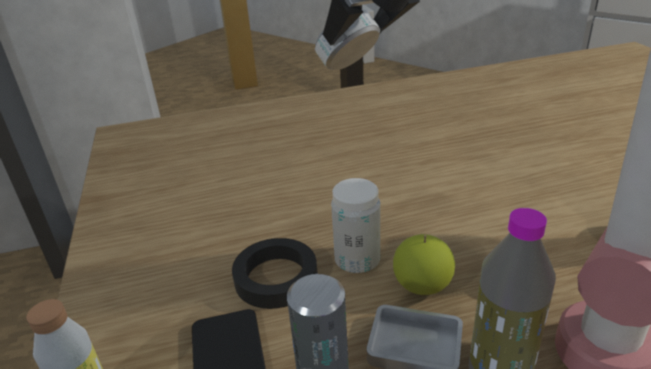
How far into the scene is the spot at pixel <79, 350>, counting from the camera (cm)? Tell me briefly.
The depth is 48.3 cm.

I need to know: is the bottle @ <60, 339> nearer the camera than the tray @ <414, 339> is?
yes

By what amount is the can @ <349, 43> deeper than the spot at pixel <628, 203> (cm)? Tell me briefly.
The can @ <349, 43> sits 21.1 cm further back.

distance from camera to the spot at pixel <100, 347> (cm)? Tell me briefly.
About 61.2 cm.

